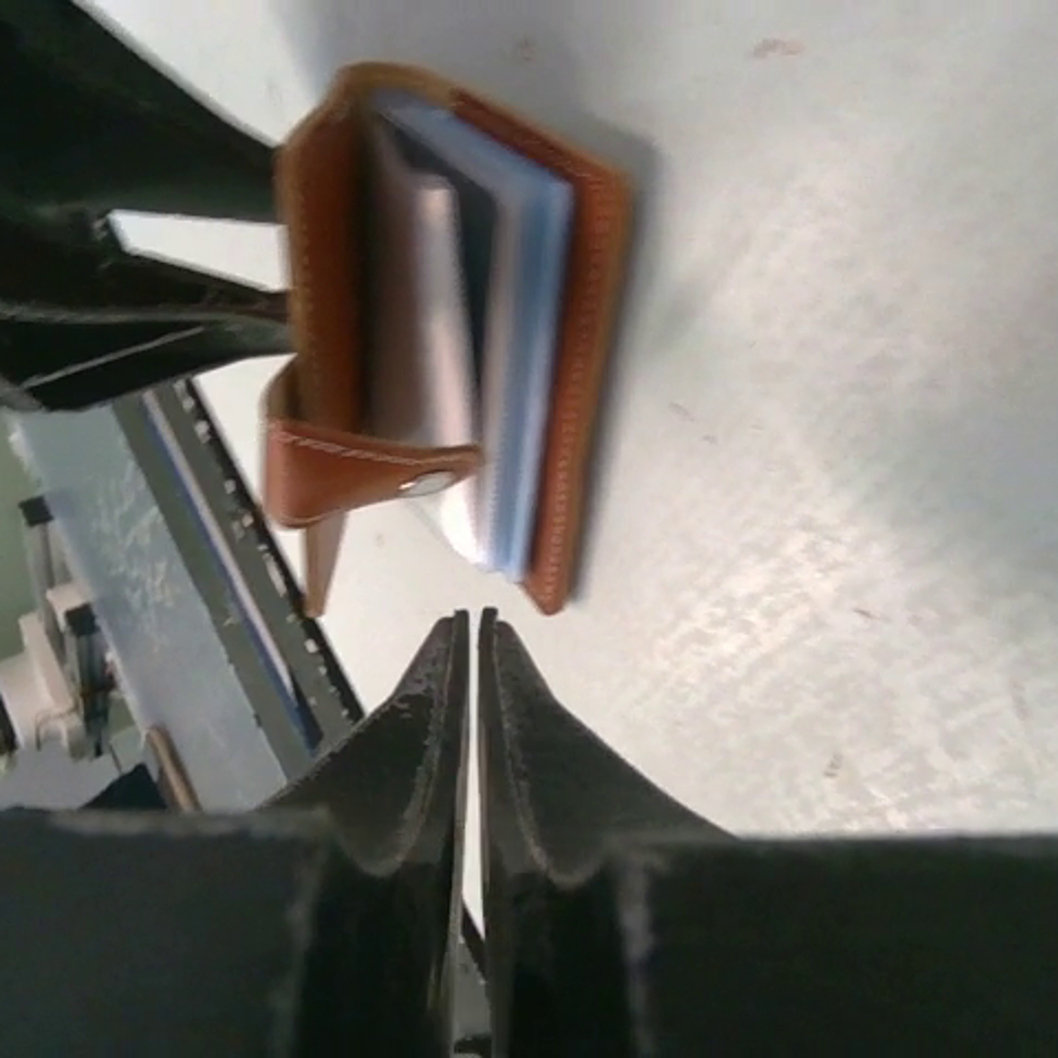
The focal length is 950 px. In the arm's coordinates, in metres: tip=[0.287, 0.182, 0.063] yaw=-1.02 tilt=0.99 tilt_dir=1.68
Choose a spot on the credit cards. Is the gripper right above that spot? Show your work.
Credit cards: at (422, 265)
Where the gripper would land: (714, 532)
Offset right in the image ≈ -0.071 m
Offset up in the image ≈ 0.038 m
Image right, in the arm's axes = (cos(yaw), sin(yaw)) = (cos(-1.02), sin(-1.02)) = (0.523, -0.852)
Image up, in the arm's axes = (-sin(yaw), cos(yaw)) = (0.852, 0.523)
Move = offset right × image right + offset up × image up = -0.071 × (0.523, -0.852) + 0.038 × (0.852, 0.523) = (-0.005, 0.080) m
Target = tip + move = (0.287, 0.182) + (-0.005, 0.080) = (0.282, 0.262) m
Length of the move = √((-0.005)² + 0.080²) = 0.080 m
Lined up (within 0.02 m)? 0.080 ≥ 0.02, so no
